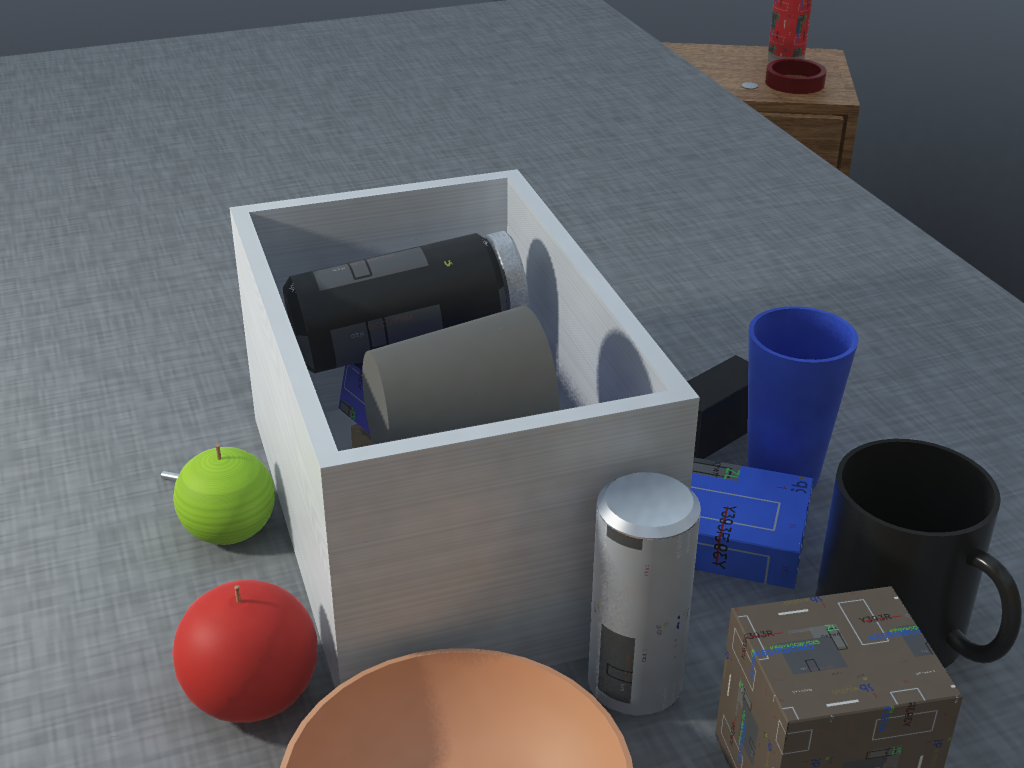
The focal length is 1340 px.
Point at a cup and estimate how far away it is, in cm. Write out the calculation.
Location: (460, 377)
Edges: (363, 390), (551, 356)
Apparent size = √((551 − 363)² + (390 − 356)²) = 191 px
Real size ≈ 10.6 cm
Distance = focal length × real size / apparent size = 1340 × 10.6 / 191 = 74.4 cm
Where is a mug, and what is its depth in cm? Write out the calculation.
Location: (918, 558)
Edges: (826, 535), (1004, 566)
Apparent size = √((1004 − 826)² + (566 − 535)²) = 181 px
Real size ≈ 9.7 cm
Distance = focal length × real size / apparent size = 1340 × 9.7 / 181 = 71.8 cm
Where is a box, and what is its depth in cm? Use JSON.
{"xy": [750, 521], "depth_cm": 83.3}
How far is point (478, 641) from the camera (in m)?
0.741
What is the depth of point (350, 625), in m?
0.705
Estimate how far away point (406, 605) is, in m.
0.710
